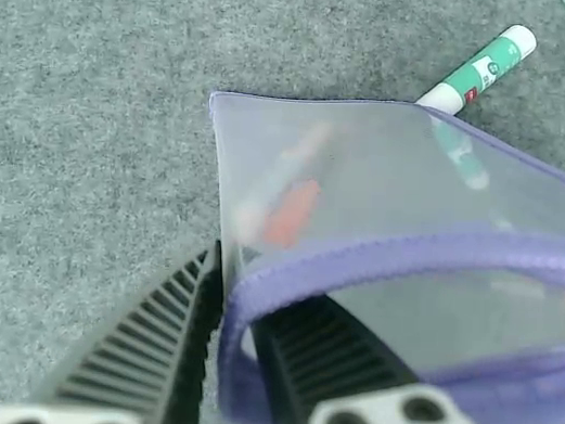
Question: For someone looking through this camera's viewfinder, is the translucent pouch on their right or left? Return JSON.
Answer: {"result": "right"}

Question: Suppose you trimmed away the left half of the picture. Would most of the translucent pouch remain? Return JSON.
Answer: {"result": "yes"}

